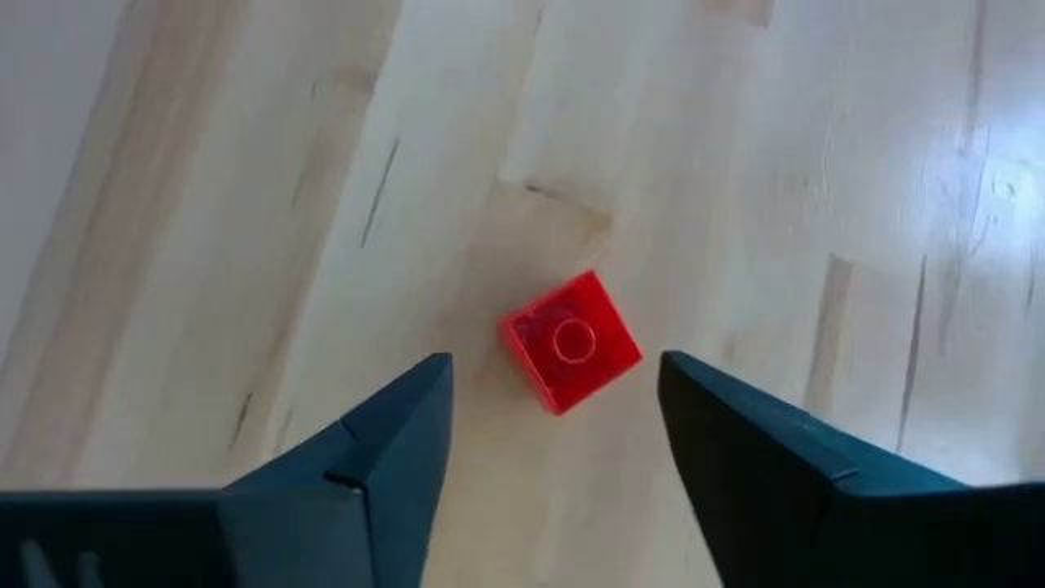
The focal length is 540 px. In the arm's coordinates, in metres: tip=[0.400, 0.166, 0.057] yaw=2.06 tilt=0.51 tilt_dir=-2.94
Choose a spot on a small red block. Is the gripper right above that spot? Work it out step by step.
Small red block: at (572, 342)
Where the gripper would land: (533, 375)
Gap right in the image ≈ 0.012 m
Gap up in the image ≈ 0.010 m
Image right, in the arm's axes = (cos(yaw), sin(yaw)) = (cos(2.06), sin(2.06)) = (-0.470, 0.883)
Image up, in the arm's axes = (-sin(yaw), cos(yaw)) = (-0.883, -0.470)
Move = gap right · image right + gap up · image up = 0.012 · (-0.470, 0.883) + 0.010 · (-0.883, -0.470) = (-0.014, 0.006) m
New position = tip + move = (0.400, 0.166) + (-0.014, 0.006) = (0.386, 0.172) m
Distance to move = √((-0.014)² + 0.006²) = 0.015 m
Lined up (within 0.02 m)? 0.015 < 0.02, so yes
